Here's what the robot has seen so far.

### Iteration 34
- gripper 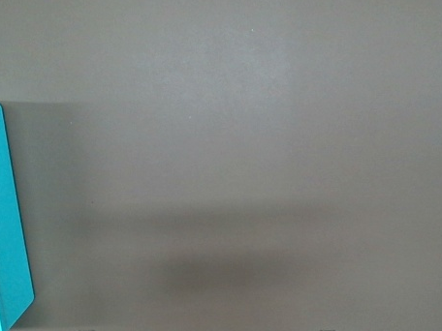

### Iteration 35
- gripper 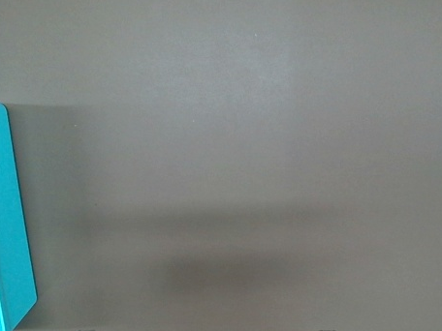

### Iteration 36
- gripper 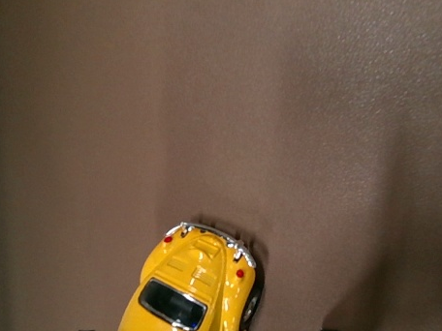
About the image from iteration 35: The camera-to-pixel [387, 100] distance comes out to 539 millimeters.
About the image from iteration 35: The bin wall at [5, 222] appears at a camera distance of 500 millimeters.
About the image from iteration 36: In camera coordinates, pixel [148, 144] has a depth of 169 millimeters.
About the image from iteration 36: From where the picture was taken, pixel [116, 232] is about 182 millimeters away.
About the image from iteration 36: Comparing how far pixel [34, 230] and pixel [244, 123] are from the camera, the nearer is pixel [244, 123].
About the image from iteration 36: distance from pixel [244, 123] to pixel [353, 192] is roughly 48 millimeters
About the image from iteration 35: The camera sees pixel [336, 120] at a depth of 543 millimeters.
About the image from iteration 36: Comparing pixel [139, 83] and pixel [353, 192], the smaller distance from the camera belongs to pixel [353, 192].
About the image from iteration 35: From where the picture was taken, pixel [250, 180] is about 552 millimeters away.
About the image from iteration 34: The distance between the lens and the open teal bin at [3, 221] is 503 millimeters.
